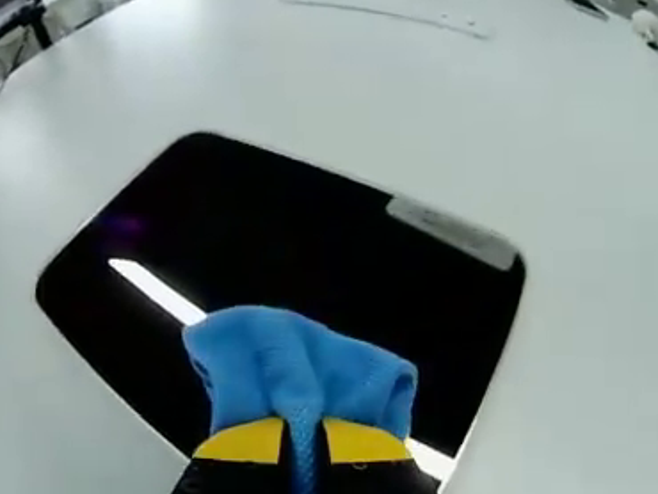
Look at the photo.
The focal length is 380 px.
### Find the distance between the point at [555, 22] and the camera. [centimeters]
Along the camera's viewing axis, the point at [555, 22] is 43.8 cm out.

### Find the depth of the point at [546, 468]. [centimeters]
From the look of it, the point at [546, 468] is 11.4 cm from the camera.

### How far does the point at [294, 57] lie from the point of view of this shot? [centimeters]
The point at [294, 57] lies at roughly 32.1 cm from the camera.

